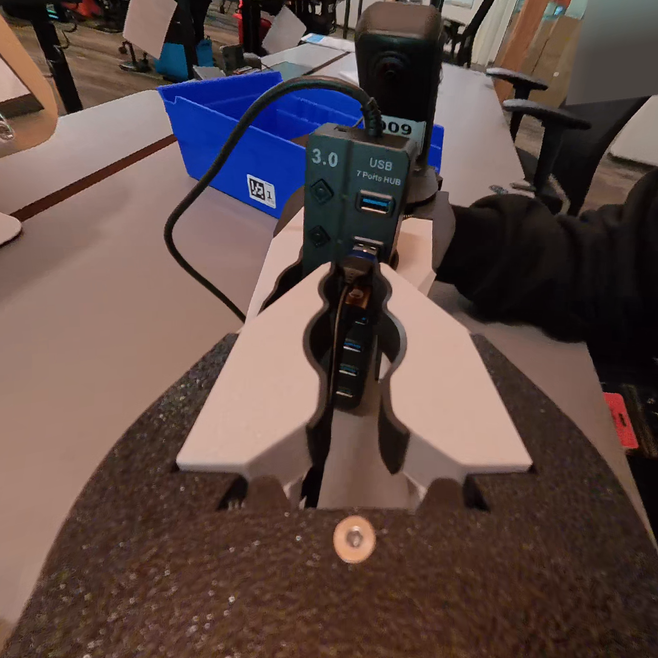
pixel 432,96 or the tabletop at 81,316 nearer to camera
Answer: pixel 432,96
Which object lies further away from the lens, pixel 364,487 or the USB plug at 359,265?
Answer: pixel 364,487
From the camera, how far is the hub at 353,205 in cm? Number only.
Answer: 14.3
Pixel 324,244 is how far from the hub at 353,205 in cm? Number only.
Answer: 2.5
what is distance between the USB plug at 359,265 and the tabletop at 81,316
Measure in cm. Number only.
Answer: 26.2
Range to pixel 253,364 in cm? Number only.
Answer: 8.9
